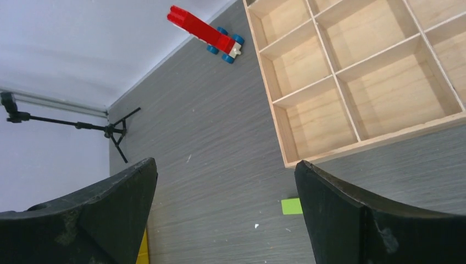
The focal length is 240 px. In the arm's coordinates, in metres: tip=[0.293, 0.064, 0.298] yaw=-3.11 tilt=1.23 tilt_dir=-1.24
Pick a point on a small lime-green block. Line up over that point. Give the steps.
Small lime-green block: pixel (292, 208)
Going straight down, the gripper lands at: (346, 180)
Error right in the picture ≈ -0.082 m
Error up in the picture ≈ -0.042 m
Picture right, in the arm's axes = (cos(yaw), sin(yaw)) = (cos(-3.11), sin(-3.11)) = (-1.000, -0.032)
Picture up, in the arm's axes = (-sin(yaw), cos(yaw)) = (0.032, -1.000)
Move = error right × picture right + error up × picture up = -0.082 × (-1.000, -0.032) + (-0.042) × (0.032, -1.000) = (0.081, 0.045) m
Goal = tip + move = (0.293, 0.064) + (0.081, 0.045) = (0.374, 0.109) m
Distance to move = √(0.081² + 0.045²) = 0.093 m
Lined up before the move (within 0.02 m)? 0.093 ≥ 0.02, so no
